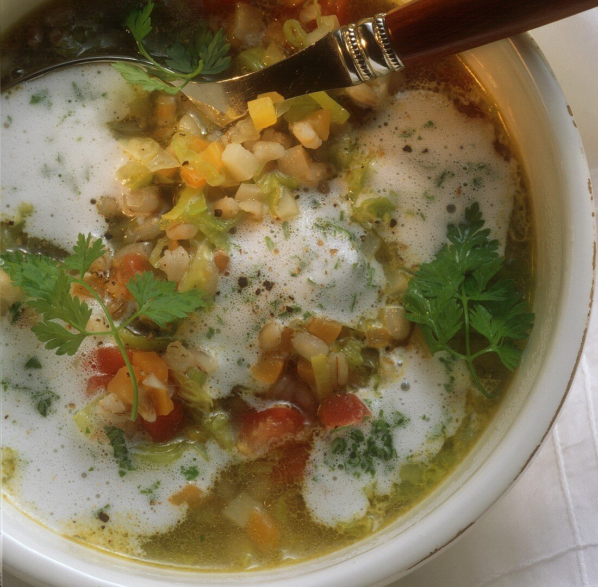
Operator: please estimate depth for the silver ferrule on handle
Use metres. Reply in plain English.
Robot: It's roughly 0.204 metres from the lens.
Operator: how wide would u say the orange carrot piece at pixel column 262, row 530 is
Use metres. Reply in plain English.
Robot: Close to 0.007 metres.
Operator: Give me the longest visible dimension of the orange carrot piece at pixel column 262, row 530. Use metres. Reply in plain English.
Robot: Roughly 0.010 metres at its longest.
Operator: Let me know the length of the diced potato at pixel column 302, row 165. Use metres. Reply in plain English.
Robot: About 0.012 metres, I think.
Operator: How long is the diced tomato at pixel column 268, row 429, measured along its longest visible side? Use metres. Reply in plain English.
Robot: 0.017 metres or so.
Operator: How far is the orange carrot piece at pixel column 262, row 530 from me, looking through this camera? Use metres. Reply in plain English.
Robot: About 0.224 metres.
Operator: From this photo, how wide is the silver ferrule on handle? Use metres. Reply in plain English.
Robot: That'd be about 0.013 metres.
Operator: Kindly provide the distance between the silver ferrule on handle at pixel column 367, row 49 and the diced tomato at pixel column 268, row 429. Use metres. Reply in plain English.
Robot: They're about 0.092 metres apart.
